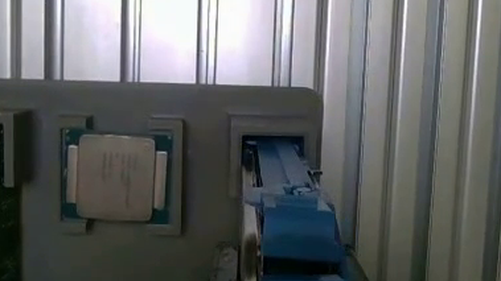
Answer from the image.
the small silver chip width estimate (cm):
3.7
